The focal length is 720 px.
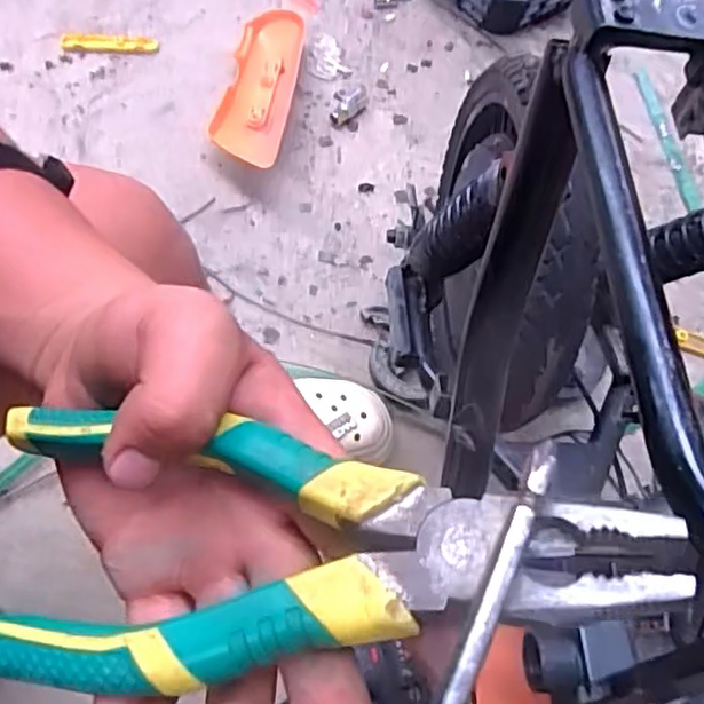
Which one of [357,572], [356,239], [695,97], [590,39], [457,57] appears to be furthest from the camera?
[457,57]

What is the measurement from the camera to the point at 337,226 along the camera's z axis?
963mm

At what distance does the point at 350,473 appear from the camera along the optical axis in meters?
0.19

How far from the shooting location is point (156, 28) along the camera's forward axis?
3.571ft

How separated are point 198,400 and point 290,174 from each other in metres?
0.85

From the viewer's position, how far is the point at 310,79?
107.1cm

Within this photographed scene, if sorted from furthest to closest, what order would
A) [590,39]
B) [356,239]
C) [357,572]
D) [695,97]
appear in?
[356,239] → [695,97] → [590,39] → [357,572]

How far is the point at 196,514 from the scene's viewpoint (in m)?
0.22

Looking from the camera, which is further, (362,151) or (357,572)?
(362,151)

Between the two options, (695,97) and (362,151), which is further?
(362,151)

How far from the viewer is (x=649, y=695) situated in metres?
0.48

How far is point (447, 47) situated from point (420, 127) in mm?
166

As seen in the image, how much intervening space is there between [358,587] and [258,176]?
88.7 centimetres

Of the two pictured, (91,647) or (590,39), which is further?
(590,39)

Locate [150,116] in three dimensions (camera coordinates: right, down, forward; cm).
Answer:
(-29.7, -34.7, 102.6)

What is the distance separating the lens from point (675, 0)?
0.32m

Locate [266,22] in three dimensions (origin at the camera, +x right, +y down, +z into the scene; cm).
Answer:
(-13.2, -50.6, 105.7)

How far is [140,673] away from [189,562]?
0.04m

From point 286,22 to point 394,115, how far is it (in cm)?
23.1

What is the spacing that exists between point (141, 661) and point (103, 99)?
3.336ft

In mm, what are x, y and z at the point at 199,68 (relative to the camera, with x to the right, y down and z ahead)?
(-229, -428, 1043)

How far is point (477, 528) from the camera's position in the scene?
0.18 metres

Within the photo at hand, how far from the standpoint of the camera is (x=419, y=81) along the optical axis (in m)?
1.08
